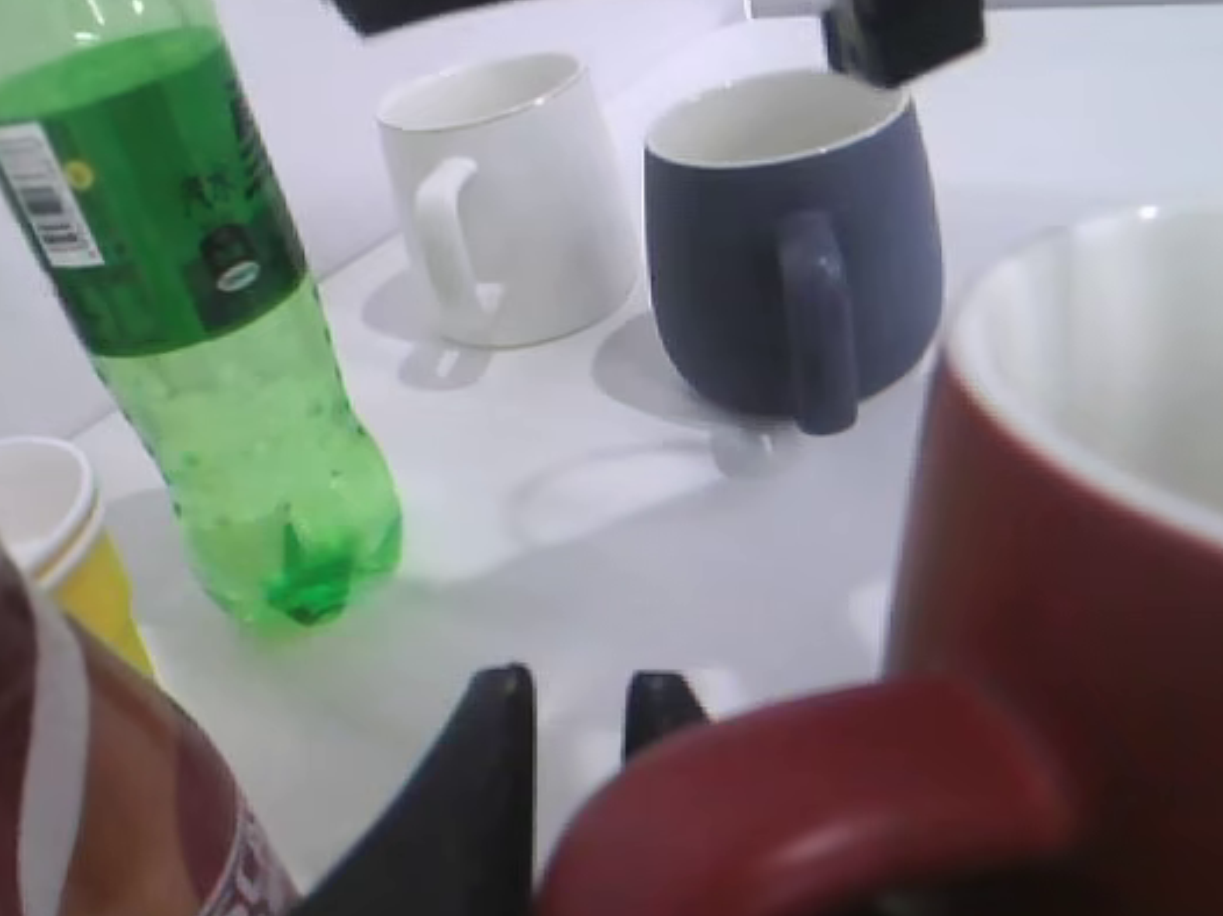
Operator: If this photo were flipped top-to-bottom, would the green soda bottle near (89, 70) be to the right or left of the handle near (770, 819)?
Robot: Left
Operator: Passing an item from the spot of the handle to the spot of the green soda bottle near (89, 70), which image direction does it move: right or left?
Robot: Left
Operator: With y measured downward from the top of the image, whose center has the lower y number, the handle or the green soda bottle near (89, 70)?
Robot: The green soda bottle
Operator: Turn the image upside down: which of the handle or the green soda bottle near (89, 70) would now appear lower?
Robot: The green soda bottle
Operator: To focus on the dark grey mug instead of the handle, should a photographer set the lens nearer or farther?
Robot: Farther
